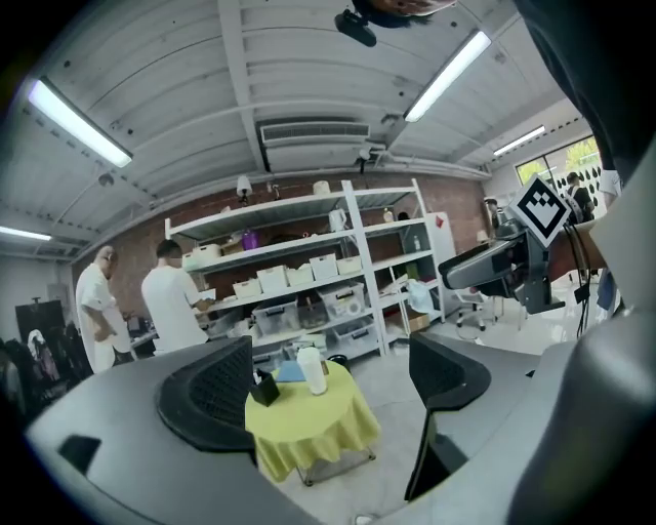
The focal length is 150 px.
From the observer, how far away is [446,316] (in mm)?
1928

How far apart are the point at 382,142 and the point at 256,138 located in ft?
6.244

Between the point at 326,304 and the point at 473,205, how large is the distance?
458.1cm

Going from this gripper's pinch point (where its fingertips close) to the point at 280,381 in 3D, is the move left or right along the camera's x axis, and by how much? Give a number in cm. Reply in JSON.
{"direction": "left", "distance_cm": 26.9}

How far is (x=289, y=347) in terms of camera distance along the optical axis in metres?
1.392

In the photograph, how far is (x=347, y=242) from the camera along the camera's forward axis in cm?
220.4

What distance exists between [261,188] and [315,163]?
84.1 centimetres

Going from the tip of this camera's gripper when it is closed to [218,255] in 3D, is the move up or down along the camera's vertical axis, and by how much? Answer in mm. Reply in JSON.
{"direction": "up", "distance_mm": 113}

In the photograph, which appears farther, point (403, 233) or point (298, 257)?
point (403, 233)

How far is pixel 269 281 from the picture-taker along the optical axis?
1.403 meters

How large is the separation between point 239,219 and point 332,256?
1090 millimetres

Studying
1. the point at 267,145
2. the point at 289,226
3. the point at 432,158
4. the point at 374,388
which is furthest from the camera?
the point at 432,158

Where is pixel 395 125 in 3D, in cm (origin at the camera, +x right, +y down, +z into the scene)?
(92.0, -202.9, 178.1)

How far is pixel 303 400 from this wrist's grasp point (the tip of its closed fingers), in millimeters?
658

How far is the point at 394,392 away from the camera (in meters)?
1.061

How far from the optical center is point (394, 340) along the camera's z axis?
1730mm

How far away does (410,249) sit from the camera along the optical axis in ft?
7.485

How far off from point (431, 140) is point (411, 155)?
1.625 ft

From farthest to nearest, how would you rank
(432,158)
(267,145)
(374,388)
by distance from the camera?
(432,158)
(267,145)
(374,388)

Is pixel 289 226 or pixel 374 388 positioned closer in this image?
pixel 374 388

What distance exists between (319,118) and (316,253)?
177.5 centimetres

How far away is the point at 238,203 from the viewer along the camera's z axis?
1.927m

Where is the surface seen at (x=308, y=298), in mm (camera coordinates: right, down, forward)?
(-286, 423, 1736)

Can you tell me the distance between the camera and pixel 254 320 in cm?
149.7

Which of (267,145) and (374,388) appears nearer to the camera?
(374,388)

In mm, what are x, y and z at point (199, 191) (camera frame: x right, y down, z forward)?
(-1888, -1001, 1686)

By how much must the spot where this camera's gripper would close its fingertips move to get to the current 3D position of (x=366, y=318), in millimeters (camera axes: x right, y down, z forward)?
(374, 596, 1598)
